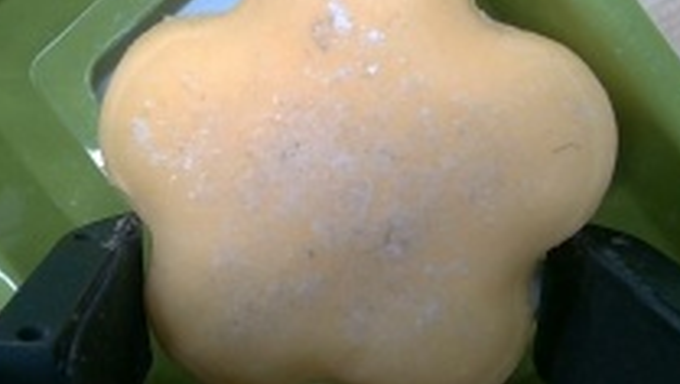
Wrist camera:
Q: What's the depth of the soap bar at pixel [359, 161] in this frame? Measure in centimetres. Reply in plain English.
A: Roughly 7.5 centimetres from the viewpoint.
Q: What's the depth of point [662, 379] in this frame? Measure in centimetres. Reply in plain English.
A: Roughly 7.3 centimetres from the viewpoint.
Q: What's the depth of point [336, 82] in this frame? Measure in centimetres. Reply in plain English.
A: Roughly 7.4 centimetres from the viewpoint.
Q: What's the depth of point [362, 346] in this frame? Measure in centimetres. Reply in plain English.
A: Roughly 7.7 centimetres from the viewpoint.
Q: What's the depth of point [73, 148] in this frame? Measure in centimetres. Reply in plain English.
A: Roughly 11.8 centimetres from the viewpoint.
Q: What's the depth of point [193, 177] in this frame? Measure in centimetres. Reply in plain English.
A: Roughly 7.6 centimetres from the viewpoint.
